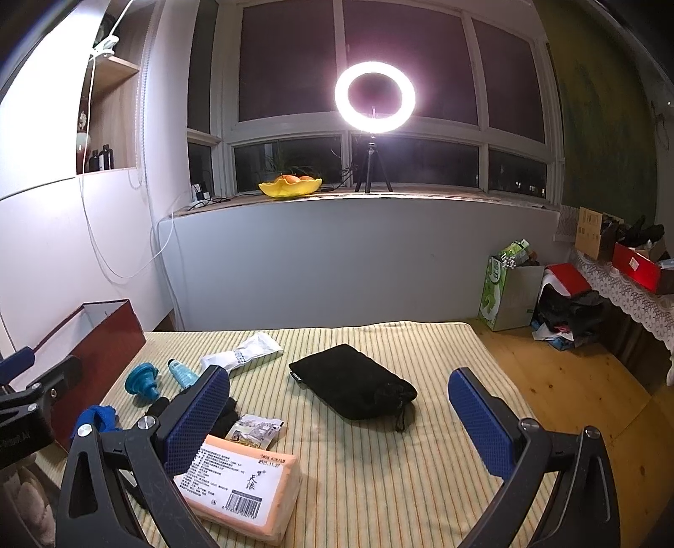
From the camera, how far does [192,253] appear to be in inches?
28.98

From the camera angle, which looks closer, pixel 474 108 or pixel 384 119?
pixel 384 119

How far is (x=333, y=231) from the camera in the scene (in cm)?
73.5

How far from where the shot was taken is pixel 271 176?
4.048 ft

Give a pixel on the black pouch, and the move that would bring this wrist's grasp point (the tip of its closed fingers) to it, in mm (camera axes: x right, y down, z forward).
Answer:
(354, 387), offset (17, 74, 155)

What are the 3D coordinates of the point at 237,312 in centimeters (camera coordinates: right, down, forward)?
(-33.8, 7.4, 82.5)

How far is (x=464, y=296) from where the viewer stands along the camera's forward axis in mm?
844

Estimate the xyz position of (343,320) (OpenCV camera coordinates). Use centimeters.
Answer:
(2.0, 9.6, 85.2)

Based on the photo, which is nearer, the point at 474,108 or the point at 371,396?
the point at 371,396

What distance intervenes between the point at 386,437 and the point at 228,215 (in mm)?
703

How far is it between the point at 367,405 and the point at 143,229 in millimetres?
799

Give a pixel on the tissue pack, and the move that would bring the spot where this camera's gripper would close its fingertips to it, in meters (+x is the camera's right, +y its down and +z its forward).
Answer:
[240, 476], offset (-0.081, 0.116, 0.034)

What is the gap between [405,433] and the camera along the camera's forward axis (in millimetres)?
244

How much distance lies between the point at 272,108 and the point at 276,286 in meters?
1.091

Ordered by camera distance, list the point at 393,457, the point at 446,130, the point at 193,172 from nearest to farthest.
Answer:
the point at 393,457
the point at 193,172
the point at 446,130

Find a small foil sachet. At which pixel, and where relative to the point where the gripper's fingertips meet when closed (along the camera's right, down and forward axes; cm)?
(255, 428), offset (-9.0, 11.3, 11.5)

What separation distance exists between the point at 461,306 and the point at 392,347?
0.587 metres

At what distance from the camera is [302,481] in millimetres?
198

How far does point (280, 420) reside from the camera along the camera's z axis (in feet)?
0.881

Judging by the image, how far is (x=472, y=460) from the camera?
0.649ft
